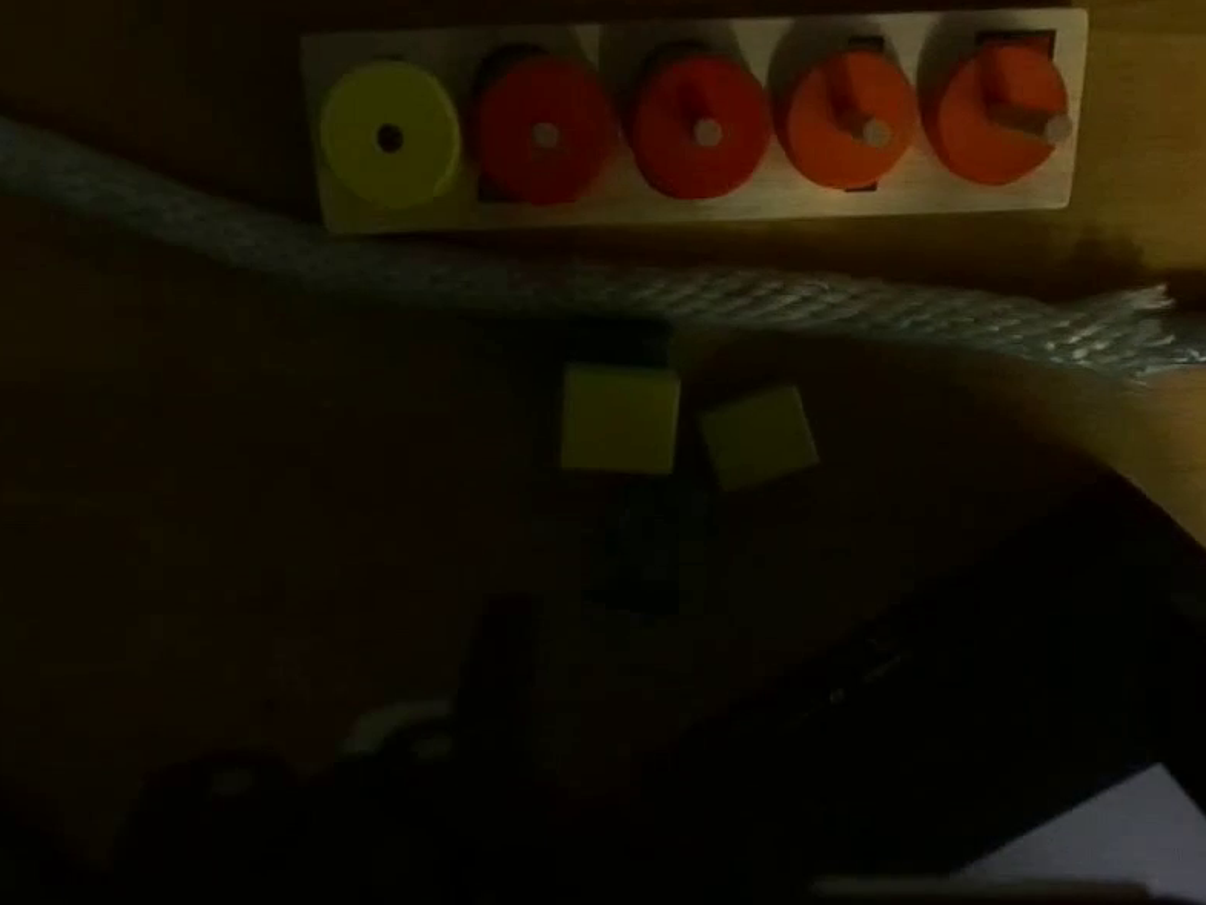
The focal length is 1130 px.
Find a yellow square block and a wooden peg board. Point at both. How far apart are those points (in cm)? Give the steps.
Yellow square block: pixel (619, 400), depth ≈ 32.1 cm
Wooden peg board: pixel (927, 39), depth ≈ 30.7 cm
Difference in the image plane ≈ 12.9 cm
Depth difference = 32.1 - 30.7 = 1.4 cm
Total distance = √(difference in the image plane² + depth difference²) = √(12.9² + 1.4²) = 13.0 cm
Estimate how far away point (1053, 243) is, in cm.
34.1
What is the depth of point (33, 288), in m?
0.34
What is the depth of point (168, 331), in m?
0.35
